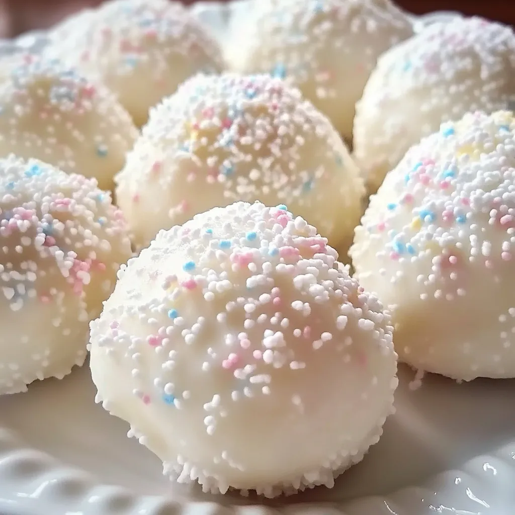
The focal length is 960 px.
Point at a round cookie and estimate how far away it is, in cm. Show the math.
Pixel: (244, 354)
Endpoints: (119, 276), (378, 434)
Apparent size = √((378 - 119)² + (434 - 276)²) = 303 px
Real size ≈ 3.9 cm
Depth = focal length × real size / apparent size = 960 × 3.9 / 303 = 12.4 cm
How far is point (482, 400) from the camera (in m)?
0.139
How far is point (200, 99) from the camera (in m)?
0.162
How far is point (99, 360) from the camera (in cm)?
12.6
